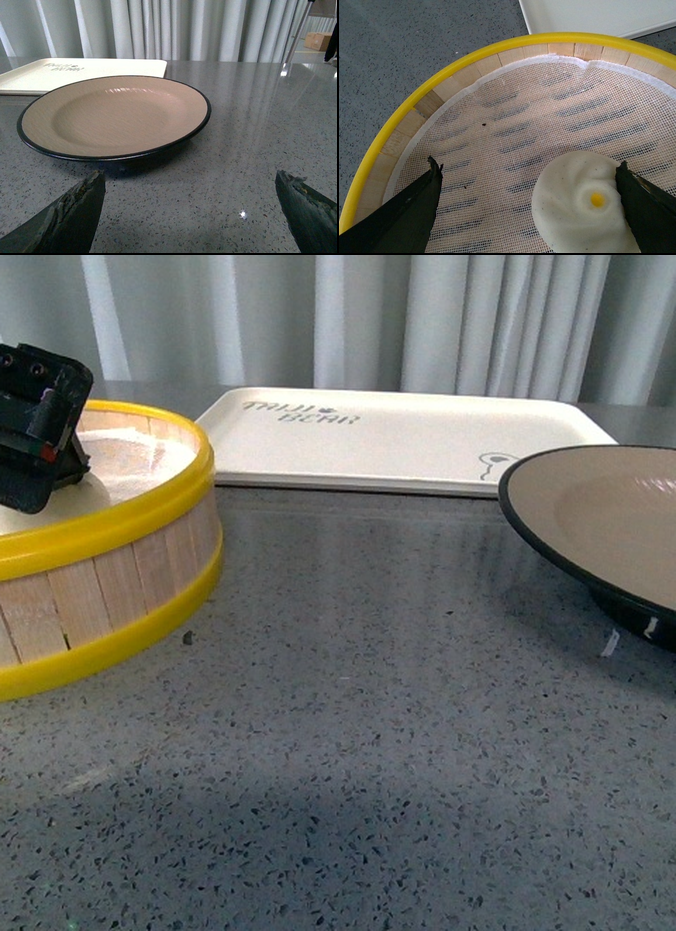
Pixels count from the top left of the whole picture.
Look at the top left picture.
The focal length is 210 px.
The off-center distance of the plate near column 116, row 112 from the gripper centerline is 8.4 cm to the left.
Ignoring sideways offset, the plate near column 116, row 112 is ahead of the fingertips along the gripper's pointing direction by 19.7 cm.
